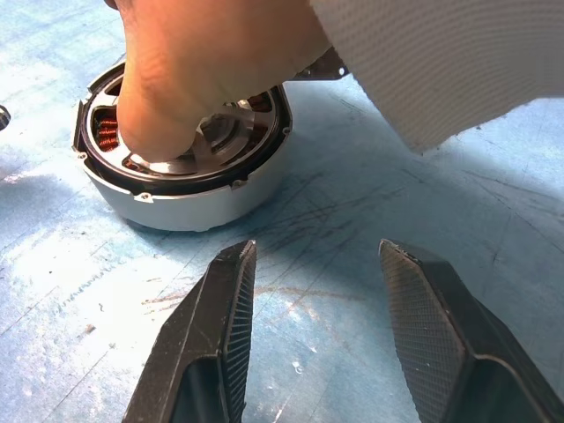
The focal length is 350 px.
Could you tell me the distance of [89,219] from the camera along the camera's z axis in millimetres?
161

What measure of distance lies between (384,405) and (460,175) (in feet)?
0.405

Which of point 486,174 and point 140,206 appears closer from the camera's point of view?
point 140,206

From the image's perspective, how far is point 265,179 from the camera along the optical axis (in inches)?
5.90

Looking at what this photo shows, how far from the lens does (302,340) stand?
5.28 inches

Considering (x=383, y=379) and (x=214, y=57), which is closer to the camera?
(x=214, y=57)

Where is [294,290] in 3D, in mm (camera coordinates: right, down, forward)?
(7, 32, 146)

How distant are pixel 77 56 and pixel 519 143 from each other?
0.941ft

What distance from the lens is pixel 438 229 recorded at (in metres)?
0.166

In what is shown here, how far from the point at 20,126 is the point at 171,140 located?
14.4 centimetres

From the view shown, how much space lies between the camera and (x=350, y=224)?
16.5cm

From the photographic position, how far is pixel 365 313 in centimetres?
14.1

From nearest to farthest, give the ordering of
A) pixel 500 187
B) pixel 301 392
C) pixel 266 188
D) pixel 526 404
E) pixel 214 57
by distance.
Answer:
pixel 526 404 < pixel 214 57 < pixel 301 392 < pixel 266 188 < pixel 500 187

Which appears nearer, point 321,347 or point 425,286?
point 425,286

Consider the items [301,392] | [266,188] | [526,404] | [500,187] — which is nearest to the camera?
[526,404]

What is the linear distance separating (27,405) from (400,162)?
19.3 cm

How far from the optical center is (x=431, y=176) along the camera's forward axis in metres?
0.184

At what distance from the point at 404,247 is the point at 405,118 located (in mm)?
44

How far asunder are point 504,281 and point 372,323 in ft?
0.212

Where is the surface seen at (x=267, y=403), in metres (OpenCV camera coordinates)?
(-0.004, 0.067, 0.122)

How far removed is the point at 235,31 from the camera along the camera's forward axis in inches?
2.73

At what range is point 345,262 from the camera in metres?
0.154

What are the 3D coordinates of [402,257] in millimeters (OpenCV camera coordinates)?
(31, 11, 88)
